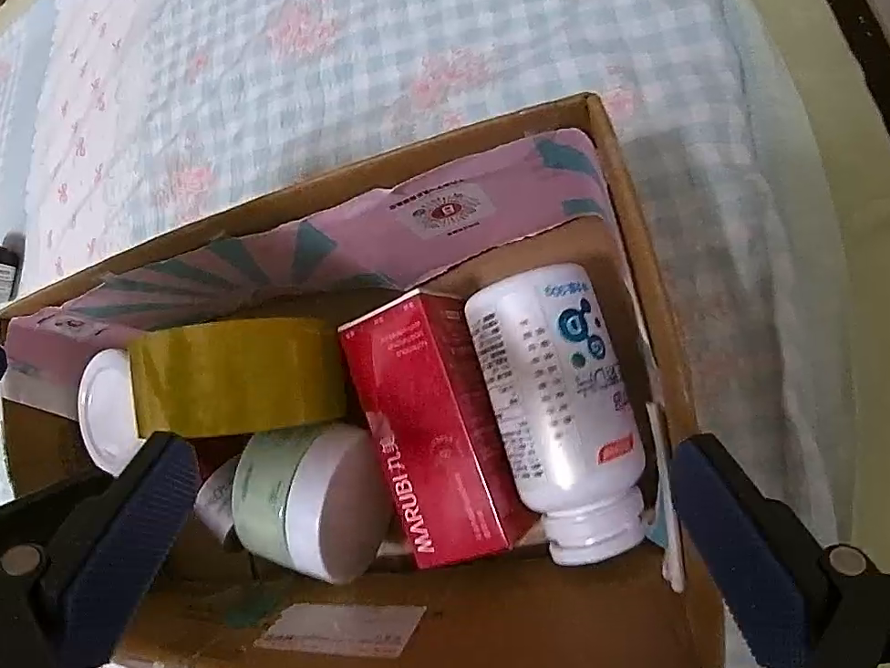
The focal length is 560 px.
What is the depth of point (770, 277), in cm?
20.0
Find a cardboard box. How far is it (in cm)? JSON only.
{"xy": [509, 630], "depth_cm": 15.8}
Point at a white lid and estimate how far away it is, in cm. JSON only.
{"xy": [336, 518], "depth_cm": 19.3}
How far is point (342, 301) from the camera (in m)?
0.263
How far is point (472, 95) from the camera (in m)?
0.263
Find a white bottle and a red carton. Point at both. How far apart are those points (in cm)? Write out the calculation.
White bottle: pixel (544, 346), depth: about 18.3 cm
Red carton: pixel (412, 358), depth: about 20.7 cm
Offset in the image plane: about 4.5 cm
Depth offset = 20.7 - 18.3 = 2.4 cm
Straight-line distance = sqrt(offset in the image plane^2 + depth offset^2) = sqrt(4.5^2 + 2.4^2) = 5.1 cm
